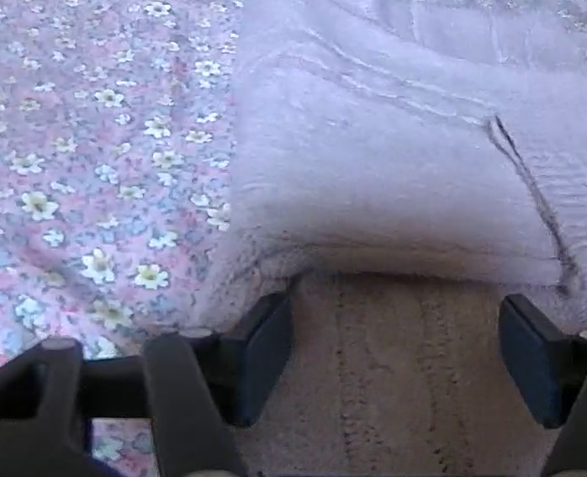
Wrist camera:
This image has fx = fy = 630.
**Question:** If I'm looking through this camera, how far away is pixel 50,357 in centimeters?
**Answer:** 9.5 centimeters, roughly.

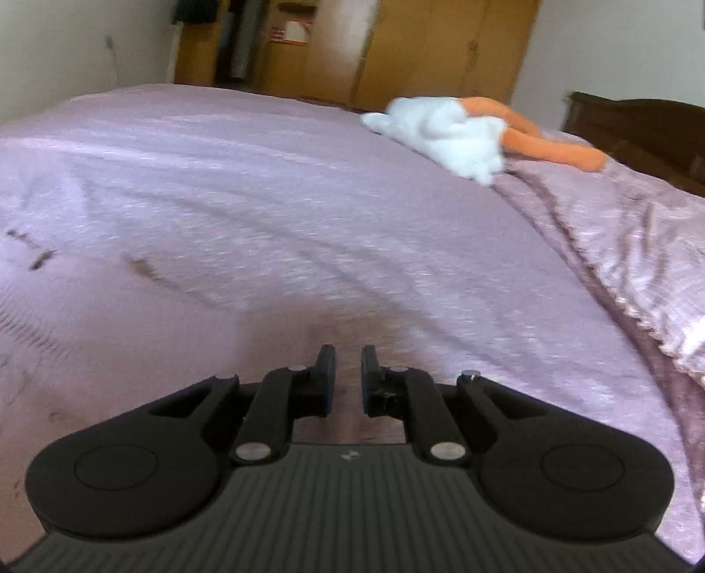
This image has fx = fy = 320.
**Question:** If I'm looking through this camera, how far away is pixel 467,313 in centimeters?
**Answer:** 27.0 centimeters, roughly.

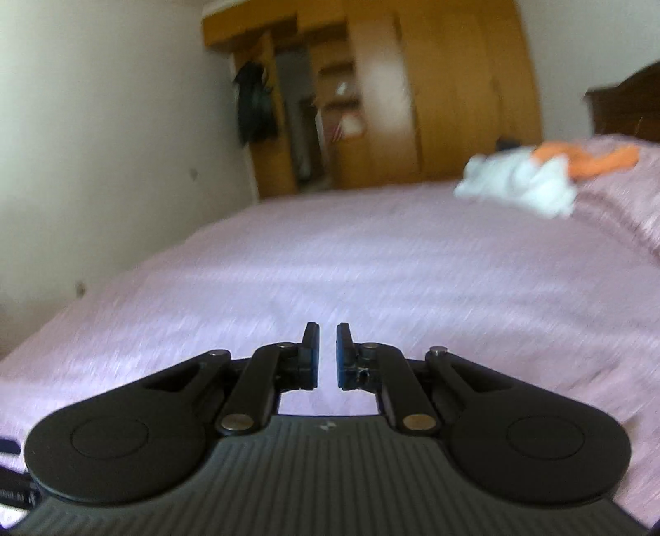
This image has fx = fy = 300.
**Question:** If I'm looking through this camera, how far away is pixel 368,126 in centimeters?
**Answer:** 240.4 centimeters, roughly.

